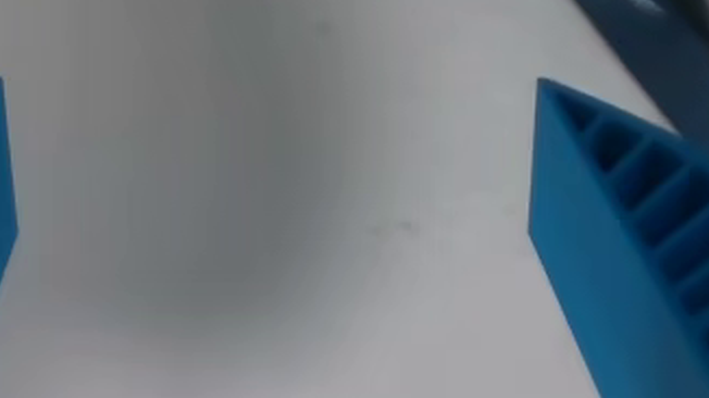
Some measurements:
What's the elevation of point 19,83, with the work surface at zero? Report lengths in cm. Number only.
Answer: 0
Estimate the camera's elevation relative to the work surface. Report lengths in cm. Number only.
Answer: 33
